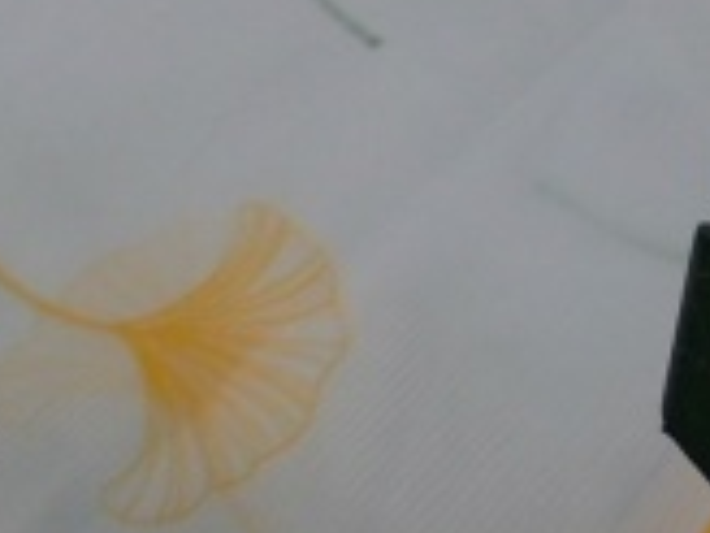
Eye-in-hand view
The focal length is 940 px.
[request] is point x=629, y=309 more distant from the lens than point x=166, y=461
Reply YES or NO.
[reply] YES
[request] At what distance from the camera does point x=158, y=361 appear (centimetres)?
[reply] 14.1 cm
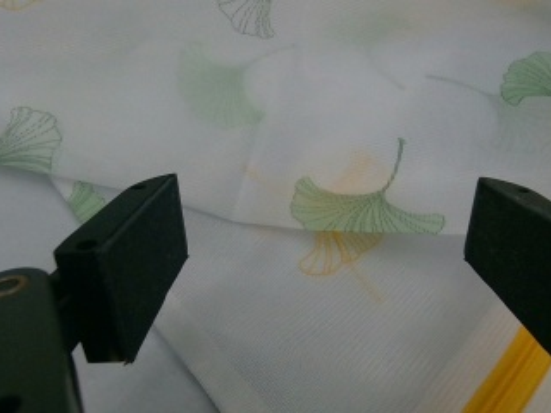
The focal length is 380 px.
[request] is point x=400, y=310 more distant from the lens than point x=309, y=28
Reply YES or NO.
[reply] NO
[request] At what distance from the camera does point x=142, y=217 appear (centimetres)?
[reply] 8.0 cm
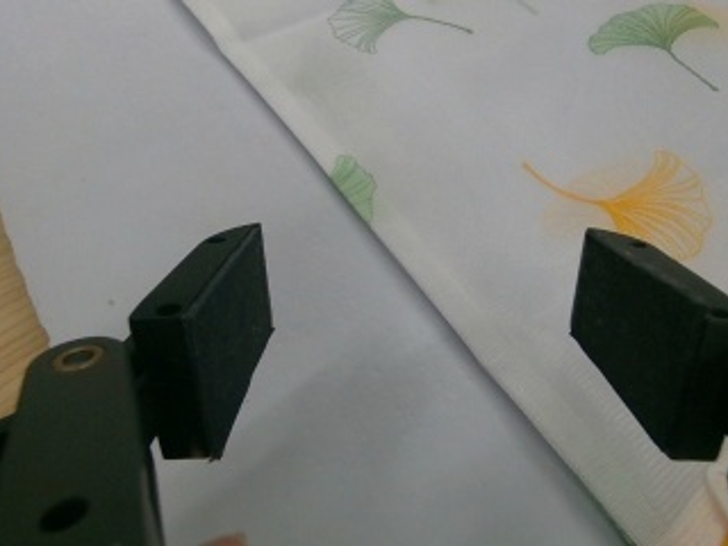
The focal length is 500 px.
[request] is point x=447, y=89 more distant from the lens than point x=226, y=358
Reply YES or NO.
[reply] YES
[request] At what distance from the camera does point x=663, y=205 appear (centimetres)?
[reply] 15.8 cm
